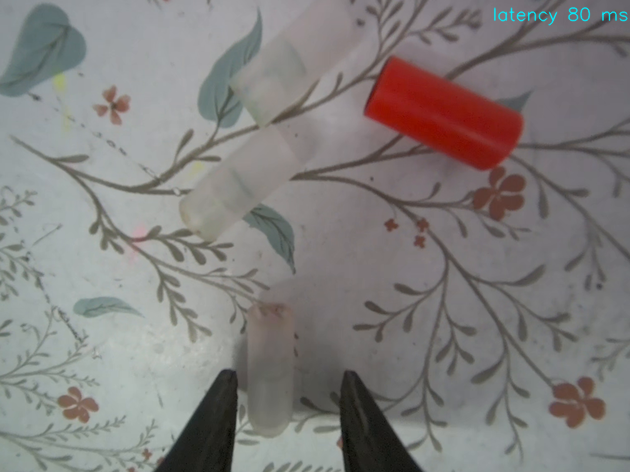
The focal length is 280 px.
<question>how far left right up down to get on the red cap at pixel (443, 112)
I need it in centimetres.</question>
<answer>right by 4.1 centimeters, then up by 8.0 centimeters</answer>
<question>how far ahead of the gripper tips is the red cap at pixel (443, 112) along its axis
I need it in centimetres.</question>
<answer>1.5 centimeters</answer>
